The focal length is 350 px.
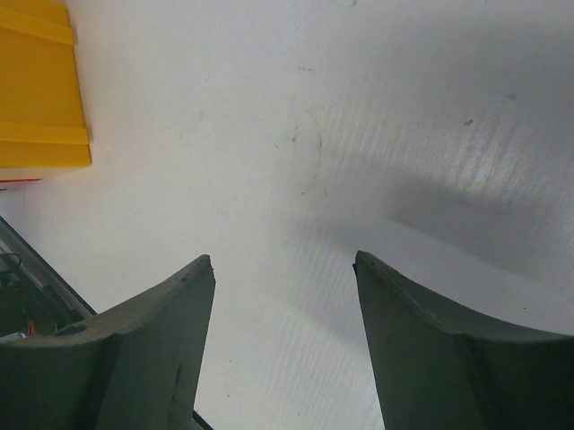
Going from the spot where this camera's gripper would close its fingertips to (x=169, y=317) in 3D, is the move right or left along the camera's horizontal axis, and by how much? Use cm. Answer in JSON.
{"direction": "left", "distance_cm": 3.0}

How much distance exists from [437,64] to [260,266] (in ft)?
0.487

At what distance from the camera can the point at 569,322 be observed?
140mm

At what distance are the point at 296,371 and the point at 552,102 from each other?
19.2 centimetres

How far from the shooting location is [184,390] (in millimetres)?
105

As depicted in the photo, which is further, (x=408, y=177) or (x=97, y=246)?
(x=97, y=246)

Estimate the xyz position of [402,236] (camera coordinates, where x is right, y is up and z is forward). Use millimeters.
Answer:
(57, -10, 173)

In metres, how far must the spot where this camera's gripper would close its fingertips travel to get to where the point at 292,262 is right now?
0.063

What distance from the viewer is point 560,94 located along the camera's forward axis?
134 millimetres

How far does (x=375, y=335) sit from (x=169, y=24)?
0.244m

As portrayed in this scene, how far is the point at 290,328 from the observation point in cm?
21.8

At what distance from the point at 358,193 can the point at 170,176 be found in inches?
5.89

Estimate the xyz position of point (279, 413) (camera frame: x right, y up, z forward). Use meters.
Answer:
(-0.005, -0.132, 0.232)

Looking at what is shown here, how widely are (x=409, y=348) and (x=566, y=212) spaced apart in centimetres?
10.1

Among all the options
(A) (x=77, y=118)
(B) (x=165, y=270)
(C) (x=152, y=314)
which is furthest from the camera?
(A) (x=77, y=118)

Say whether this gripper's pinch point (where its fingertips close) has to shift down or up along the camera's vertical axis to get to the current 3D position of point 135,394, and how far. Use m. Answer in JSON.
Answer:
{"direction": "down", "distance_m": 0.020}

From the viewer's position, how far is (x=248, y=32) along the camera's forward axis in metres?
0.209

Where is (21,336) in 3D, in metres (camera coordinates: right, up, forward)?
(-0.335, -0.151, 0.436)

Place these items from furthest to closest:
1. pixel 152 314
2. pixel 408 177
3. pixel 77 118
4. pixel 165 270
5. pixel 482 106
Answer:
pixel 77 118, pixel 165 270, pixel 408 177, pixel 482 106, pixel 152 314

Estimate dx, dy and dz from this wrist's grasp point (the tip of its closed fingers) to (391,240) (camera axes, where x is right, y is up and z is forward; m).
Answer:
(0.054, 0.006, 0.027)

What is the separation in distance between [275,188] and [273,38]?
8.6 cm

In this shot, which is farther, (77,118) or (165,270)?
(77,118)

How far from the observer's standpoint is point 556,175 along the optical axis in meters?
0.137

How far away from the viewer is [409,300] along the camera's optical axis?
3.60 inches

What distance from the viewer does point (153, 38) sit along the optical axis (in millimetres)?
256

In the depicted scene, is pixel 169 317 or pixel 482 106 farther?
pixel 482 106

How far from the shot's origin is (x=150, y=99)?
10.52 inches
